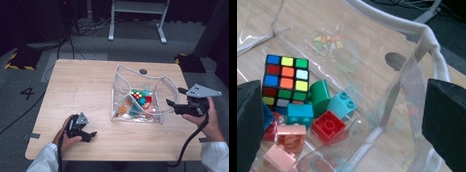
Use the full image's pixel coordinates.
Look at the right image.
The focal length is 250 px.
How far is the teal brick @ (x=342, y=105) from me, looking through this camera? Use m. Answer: That's 0.332 m.
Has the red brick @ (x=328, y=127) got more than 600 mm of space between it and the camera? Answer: no
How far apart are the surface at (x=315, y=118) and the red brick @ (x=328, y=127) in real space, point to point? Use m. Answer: Roughly 0.024 m in a straight line.
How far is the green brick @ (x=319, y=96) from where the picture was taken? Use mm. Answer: 314 mm from the camera.
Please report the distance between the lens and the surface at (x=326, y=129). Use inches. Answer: Approximately 12.4 in.
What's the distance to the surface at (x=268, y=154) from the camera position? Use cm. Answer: Around 25.8 cm.
